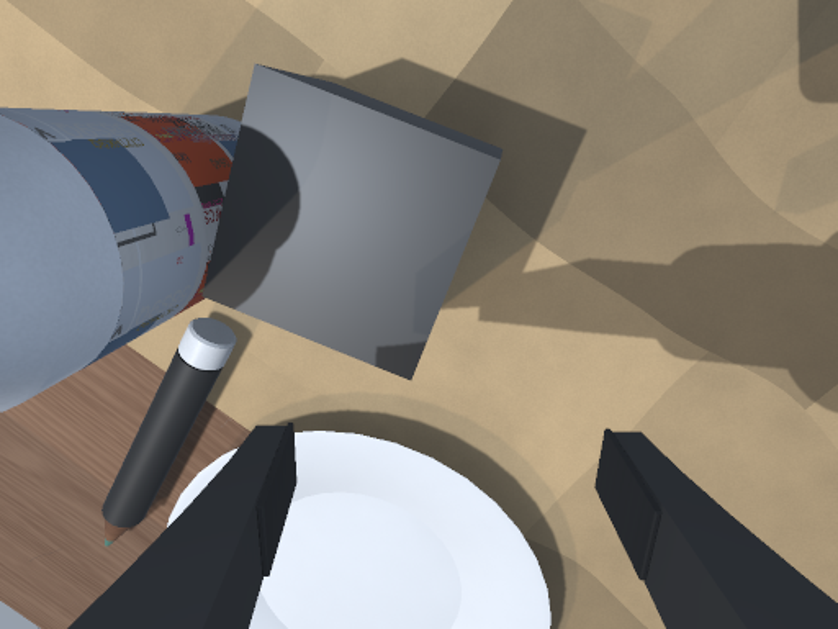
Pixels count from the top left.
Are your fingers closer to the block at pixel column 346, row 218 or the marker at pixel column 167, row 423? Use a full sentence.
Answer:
Of the two candidates, the block at pixel column 346, row 218 and the marker at pixel column 167, row 423, the one nearest the TCP is the block.
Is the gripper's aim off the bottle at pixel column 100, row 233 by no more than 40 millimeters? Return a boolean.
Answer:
False
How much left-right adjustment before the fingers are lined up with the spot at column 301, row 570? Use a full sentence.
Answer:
The lateral shift required before the jaws line up with the spot at column 301, row 570 is 56 millimeters left.
